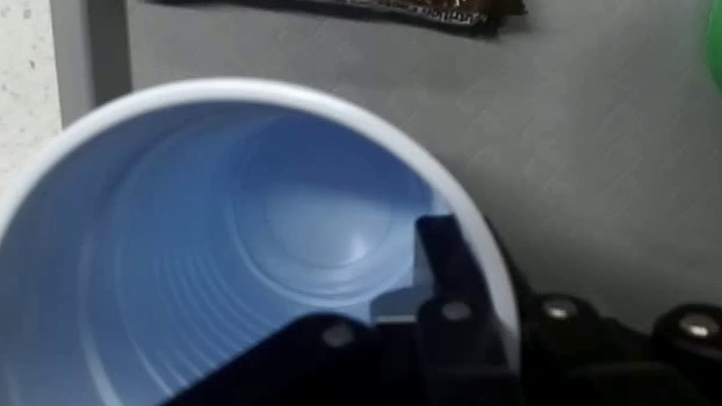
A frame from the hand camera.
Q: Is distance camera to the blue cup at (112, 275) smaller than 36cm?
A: yep
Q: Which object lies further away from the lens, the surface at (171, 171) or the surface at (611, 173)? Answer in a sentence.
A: Of the surface at (171, 171) and the surface at (611, 173), the more distant from the viewpoint is the surface at (611, 173).
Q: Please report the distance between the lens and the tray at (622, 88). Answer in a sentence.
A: Looking through the camera, the tray at (622, 88) is about 28.0cm away.
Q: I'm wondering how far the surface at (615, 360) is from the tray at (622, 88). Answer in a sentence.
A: The tray at (622, 88) and the surface at (615, 360) are 18.1cm apart.
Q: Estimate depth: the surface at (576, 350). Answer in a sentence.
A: The estimated depth of the surface at (576, 350) from the camera is 12.0cm.
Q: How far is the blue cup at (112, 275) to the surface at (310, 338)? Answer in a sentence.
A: Between the blue cup at (112, 275) and the surface at (310, 338), the distance is 8.0cm.
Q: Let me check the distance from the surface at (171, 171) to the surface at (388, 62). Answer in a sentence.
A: The direct distance between the surface at (171, 171) and the surface at (388, 62) works out to 10.4cm.
